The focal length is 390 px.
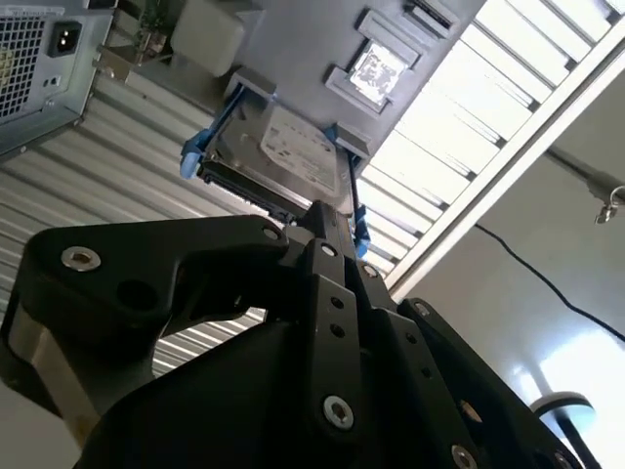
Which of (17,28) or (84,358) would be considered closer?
(84,358)

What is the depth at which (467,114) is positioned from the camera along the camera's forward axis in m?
0.344

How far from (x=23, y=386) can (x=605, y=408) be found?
2.393 m

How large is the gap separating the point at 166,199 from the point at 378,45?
9.65 inches

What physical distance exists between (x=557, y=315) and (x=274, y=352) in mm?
1606

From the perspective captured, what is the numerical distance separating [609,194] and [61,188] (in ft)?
2.044

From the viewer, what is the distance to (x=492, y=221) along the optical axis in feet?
2.956

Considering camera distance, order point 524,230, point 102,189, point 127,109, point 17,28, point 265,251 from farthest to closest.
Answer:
point 524,230, point 102,189, point 127,109, point 17,28, point 265,251

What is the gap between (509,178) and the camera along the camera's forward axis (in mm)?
372

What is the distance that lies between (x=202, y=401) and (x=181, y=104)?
1.075ft

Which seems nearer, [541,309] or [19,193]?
[19,193]

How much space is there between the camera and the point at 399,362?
80mm

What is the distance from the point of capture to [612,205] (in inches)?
18.69

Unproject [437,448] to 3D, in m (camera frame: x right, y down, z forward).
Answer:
(0.020, 0.035, 0.062)

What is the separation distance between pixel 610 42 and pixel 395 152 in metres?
0.191

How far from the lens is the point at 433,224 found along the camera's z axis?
40.4 centimetres

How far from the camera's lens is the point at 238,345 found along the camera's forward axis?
77mm

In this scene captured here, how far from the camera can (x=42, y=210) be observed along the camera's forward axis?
15.56 inches

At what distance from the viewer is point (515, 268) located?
4.105 feet

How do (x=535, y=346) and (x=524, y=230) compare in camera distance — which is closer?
(x=524, y=230)

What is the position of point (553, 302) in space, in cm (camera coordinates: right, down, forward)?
(82.7, 23.5, 131.1)

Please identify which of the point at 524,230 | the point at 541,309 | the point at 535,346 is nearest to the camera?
the point at 524,230

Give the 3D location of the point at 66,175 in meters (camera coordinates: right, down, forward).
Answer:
(-0.240, -0.057, 0.375)
